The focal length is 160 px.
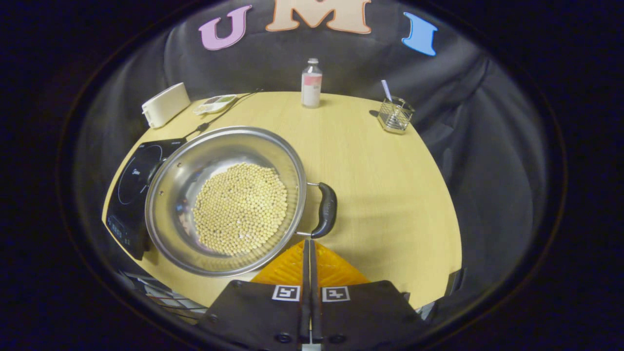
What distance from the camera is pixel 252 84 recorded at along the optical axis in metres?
0.542

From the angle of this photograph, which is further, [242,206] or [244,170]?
[244,170]

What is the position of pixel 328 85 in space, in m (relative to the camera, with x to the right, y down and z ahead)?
(0.069, -0.443, 0.544)

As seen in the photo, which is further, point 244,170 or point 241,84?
point 241,84

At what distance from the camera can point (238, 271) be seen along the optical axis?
0.412 feet

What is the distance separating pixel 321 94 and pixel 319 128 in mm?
295

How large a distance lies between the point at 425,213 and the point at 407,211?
0.158 ft

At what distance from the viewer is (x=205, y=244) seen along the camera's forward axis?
0.622 feet

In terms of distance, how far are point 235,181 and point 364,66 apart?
631 mm

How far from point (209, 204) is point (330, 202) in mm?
220

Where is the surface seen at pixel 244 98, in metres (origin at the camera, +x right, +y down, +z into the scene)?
(-0.285, -0.387, 0.535)

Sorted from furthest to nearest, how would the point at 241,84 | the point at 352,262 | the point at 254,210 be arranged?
the point at 241,84 → the point at 254,210 → the point at 352,262

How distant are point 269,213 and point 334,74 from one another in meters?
0.612

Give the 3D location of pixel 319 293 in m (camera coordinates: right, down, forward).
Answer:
(0.004, 0.071, 0.064)

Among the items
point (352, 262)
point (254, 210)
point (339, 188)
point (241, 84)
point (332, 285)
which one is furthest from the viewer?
point (241, 84)

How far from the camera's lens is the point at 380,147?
36.8 centimetres

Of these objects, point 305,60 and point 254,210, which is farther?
point 305,60

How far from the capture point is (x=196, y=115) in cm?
43.4

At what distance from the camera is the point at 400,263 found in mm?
194

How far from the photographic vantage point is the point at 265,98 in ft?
1.734

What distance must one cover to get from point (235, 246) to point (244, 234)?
0.028 metres

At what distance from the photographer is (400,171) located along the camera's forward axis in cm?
32.2

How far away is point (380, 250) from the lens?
21.2 centimetres
